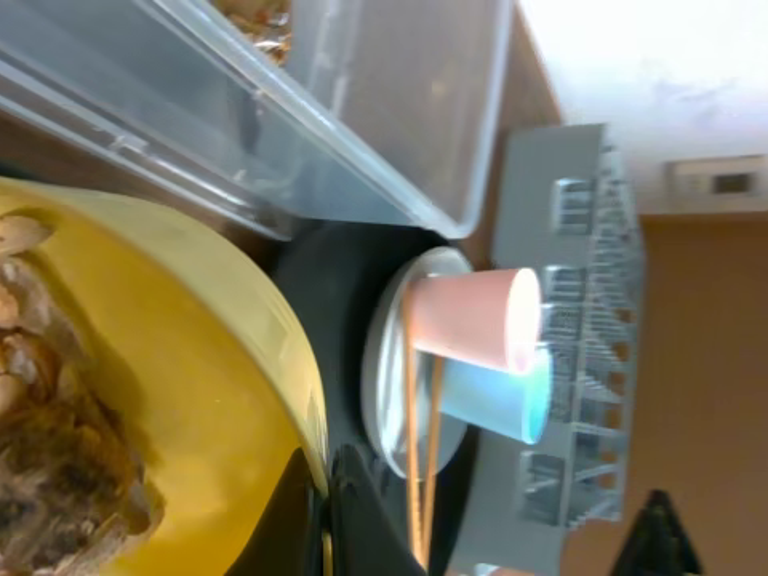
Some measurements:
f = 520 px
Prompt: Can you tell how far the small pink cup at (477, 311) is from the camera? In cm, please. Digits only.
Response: 34.8

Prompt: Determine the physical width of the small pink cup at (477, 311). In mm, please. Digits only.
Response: 62

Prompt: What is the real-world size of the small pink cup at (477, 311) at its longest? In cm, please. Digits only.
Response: 9.1

